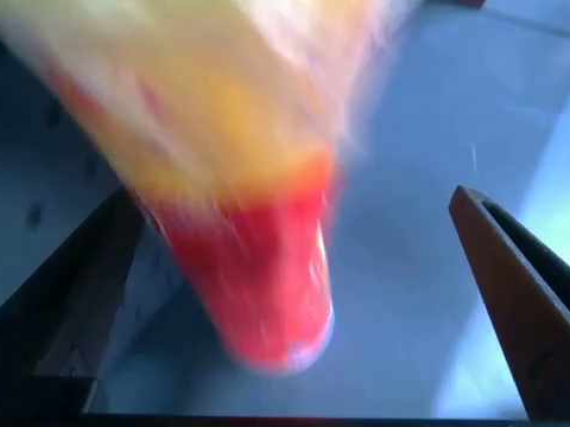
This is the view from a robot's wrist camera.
<question>How far does pixel (225,384) lie from the point of view of this shot?</question>
<answer>Roughly 201mm from the viewpoint.</answer>
<question>Please determine how far apart pixel (225,384) and pixel (366,288) are.</question>
<answer>Best guess: 97mm.</answer>
<question>How much distance separates the camera from pixel (391,209)?</question>
<answer>It's 267mm away.</answer>
<question>What's the range from the camera to pixel (417,341)?</question>
<answer>216mm or so.</answer>
<question>Which one is closer to the lens, pixel (366,288) or pixel (36,260), in this image?</question>
<answer>Looks like pixel (36,260).</answer>
<question>Pixel (367,274) vs pixel (211,396), which is nearer the lens?</question>
<answer>Pixel (211,396).</answer>
<question>How far are pixel (391,209) and pixel (211,396) from each other?</question>
<answer>163mm or so.</answer>
